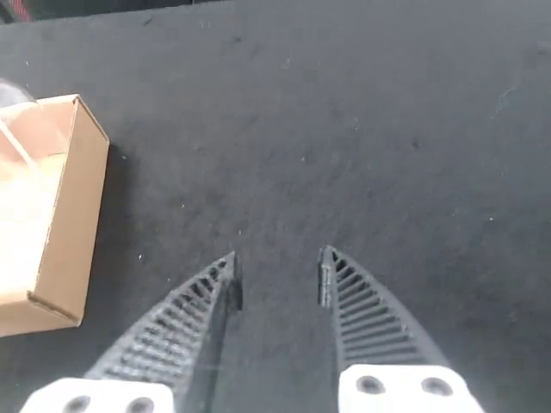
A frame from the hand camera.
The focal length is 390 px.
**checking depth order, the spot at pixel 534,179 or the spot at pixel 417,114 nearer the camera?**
The spot at pixel 534,179.

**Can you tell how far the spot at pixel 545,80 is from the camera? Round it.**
28 cm.

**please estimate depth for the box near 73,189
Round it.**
25 cm.

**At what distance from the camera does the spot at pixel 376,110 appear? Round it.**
29 cm.

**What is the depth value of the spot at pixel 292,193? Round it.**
26 cm.

